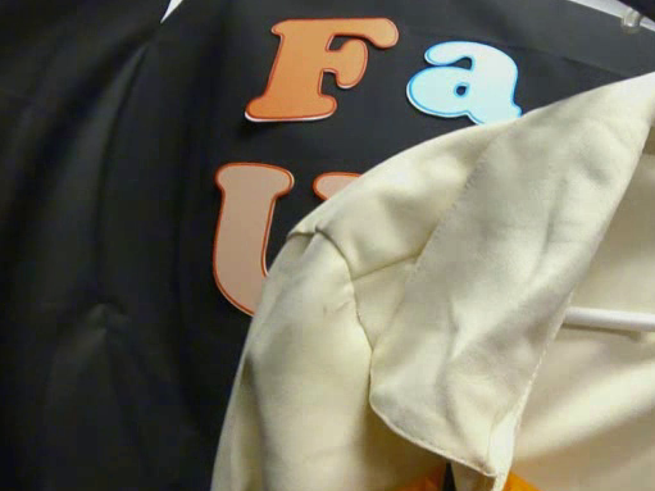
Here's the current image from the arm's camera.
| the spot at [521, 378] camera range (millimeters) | 106 |
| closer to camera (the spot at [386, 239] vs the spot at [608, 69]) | spot at [386, 239] |
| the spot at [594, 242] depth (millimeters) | 106 |
